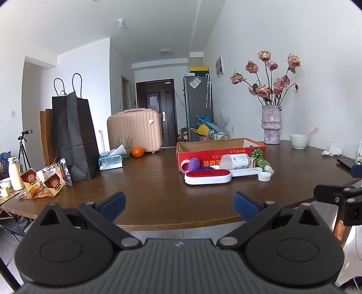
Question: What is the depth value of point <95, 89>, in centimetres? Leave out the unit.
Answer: 278

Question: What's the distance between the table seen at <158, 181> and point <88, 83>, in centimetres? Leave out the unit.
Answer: 315

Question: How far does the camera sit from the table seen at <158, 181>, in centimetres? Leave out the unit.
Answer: 51

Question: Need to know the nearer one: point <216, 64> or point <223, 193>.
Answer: point <223, 193>

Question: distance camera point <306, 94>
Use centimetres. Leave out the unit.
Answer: 75

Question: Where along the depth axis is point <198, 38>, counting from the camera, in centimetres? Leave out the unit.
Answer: 294

